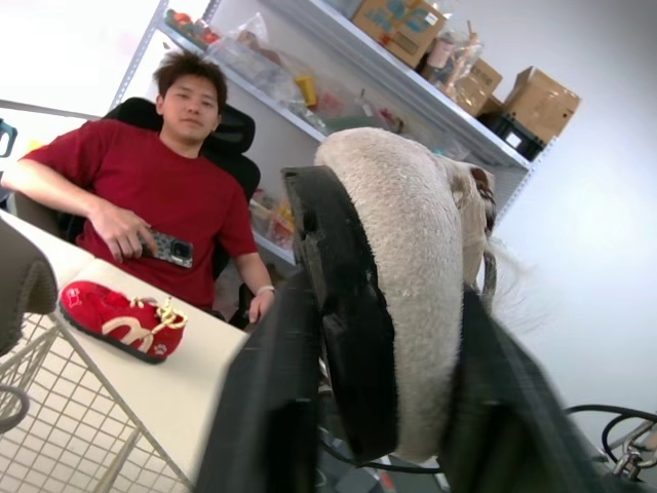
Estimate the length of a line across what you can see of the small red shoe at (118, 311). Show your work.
Physical size: about 16.4 cm
Edges: (65, 286), (179, 341)
Size in the image = sqrt((179 - 65)^2 + (341 - 286)^2) = 127 px
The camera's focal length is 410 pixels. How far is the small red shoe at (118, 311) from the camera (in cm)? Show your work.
Distance = focal length * physical size / size in the image = 410 * 16.4 / 127 = 52.9 cm
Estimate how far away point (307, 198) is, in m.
0.07
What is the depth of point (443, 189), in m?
0.07
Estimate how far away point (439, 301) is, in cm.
6.4
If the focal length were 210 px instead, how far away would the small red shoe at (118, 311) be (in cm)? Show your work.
Distance = focal length * physical size / size in the image = 210 * 16.4 / 127 = 27.1 cm
